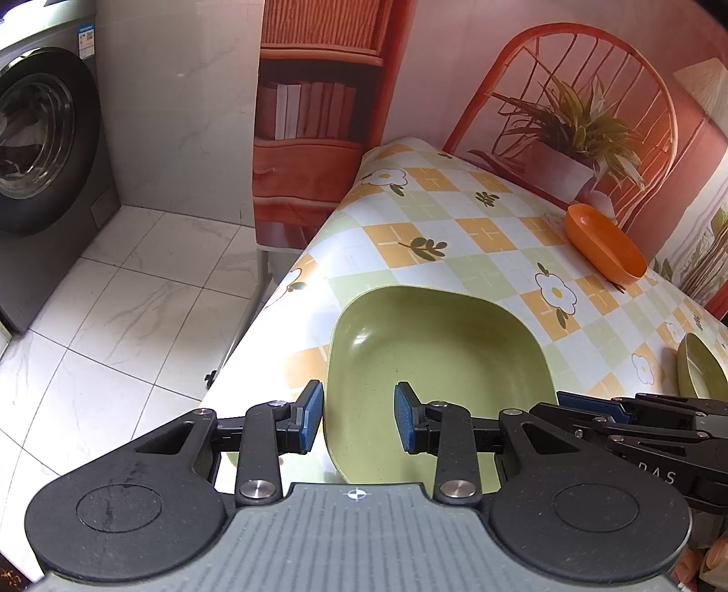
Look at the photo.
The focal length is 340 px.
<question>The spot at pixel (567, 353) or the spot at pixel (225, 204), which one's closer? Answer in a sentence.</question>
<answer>Between the spot at pixel (567, 353) and the spot at pixel (225, 204), the nearer to the camera turns out to be the spot at pixel (567, 353).</answer>
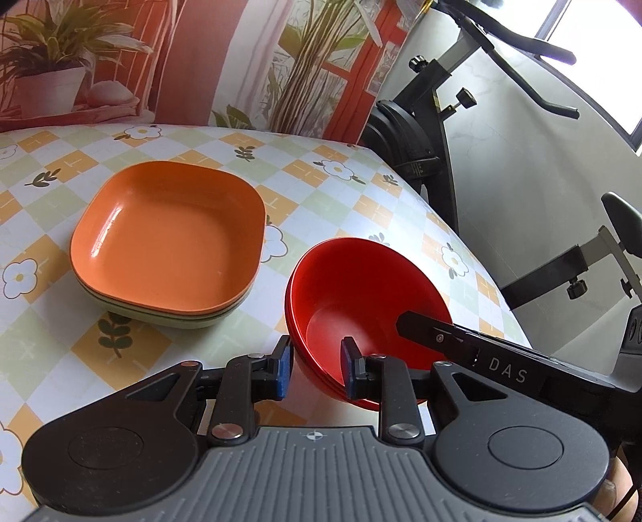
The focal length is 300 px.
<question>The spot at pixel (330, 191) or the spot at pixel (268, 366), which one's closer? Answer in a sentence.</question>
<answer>Between the spot at pixel (330, 191) and the spot at pixel (268, 366), the nearer to the camera turns out to be the spot at pixel (268, 366).</answer>
